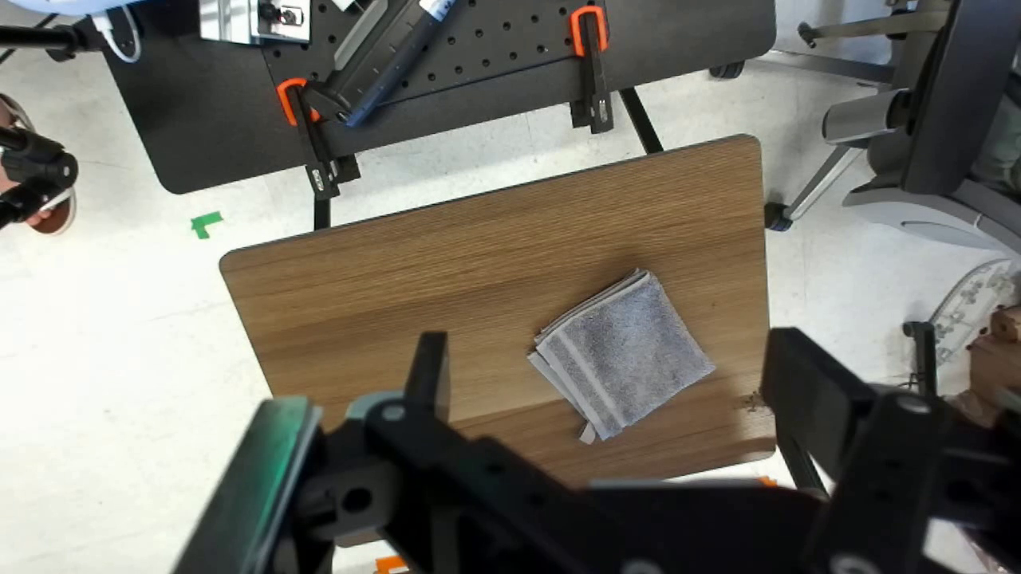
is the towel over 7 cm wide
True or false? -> True.
